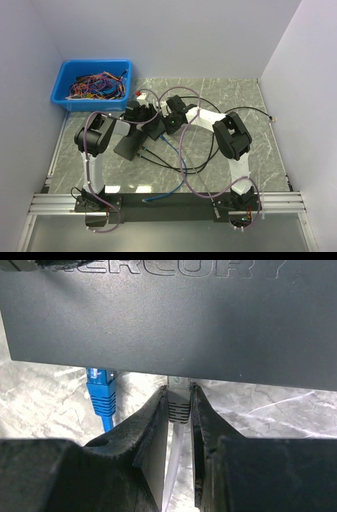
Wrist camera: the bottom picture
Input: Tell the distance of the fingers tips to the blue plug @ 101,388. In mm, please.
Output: 42
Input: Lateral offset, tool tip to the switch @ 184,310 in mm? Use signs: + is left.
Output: -3
